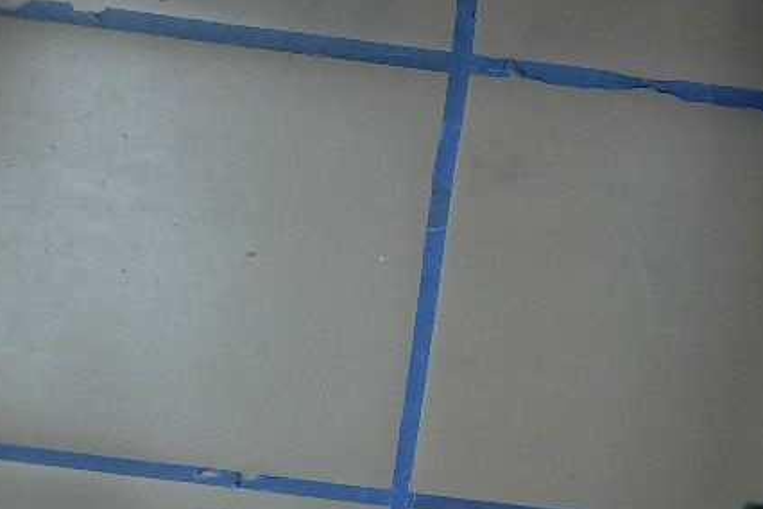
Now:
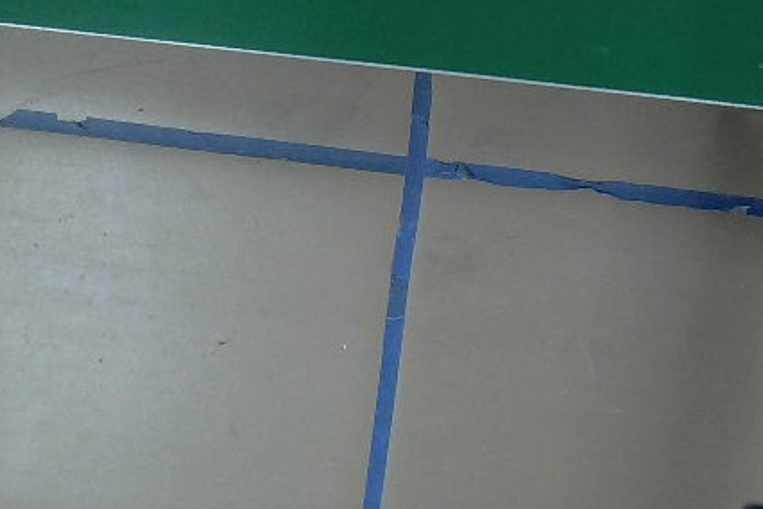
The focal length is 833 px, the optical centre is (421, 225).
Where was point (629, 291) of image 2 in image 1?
[691, 201]
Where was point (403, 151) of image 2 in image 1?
[447, 46]
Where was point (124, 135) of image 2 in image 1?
[145, 27]
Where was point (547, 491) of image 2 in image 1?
[595, 415]
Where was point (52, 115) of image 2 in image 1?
[68, 5]
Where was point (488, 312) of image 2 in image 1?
[536, 223]
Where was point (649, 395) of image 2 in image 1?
[708, 314]
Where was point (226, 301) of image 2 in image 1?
[256, 210]
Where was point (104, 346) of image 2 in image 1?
[127, 257]
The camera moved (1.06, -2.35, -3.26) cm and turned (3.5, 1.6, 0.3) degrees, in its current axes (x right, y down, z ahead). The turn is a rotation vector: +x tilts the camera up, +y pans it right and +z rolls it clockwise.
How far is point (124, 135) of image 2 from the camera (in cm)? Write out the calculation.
Match in image 1: (145, 27)
Lens distortion: small
With the camera's turn undone = (145, 27) rotated by (-3.5, -1.6, -0.3) degrees = (122, 80)
Disparity in y = 80 - 135 = -55 px
Pixels from centre = 80 - 225 = -145 px
Depth = (focal length * move down - pixels from centre * move ahead) / disparity = (833 * (-2.35) - (-145) * (-3.26)) / (-55) = (-1957.55 - 472.7) / (-55) = -2430.25 / (-55) = 44.2 cm
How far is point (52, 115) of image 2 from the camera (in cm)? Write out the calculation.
Match in image 1: (68, 5)
Lens distortion: small
With the camera's turn undone = (68, 5) rotated by (-3.5, -1.6, -0.3) degrees = (44, 58)
Disparity in y = 58 - 115 = -57 px
Pixels from centre = 58 - 225 = -167 px
Depth = (focal length * move down - pixels from centre * move ahead) / disparity = (833 * (-2.35) - (-167) * (-3.26)) / (-57) = (-1957.55 - 544.42) / (-57) = -2501.97 / (-57) = 43.9 cm
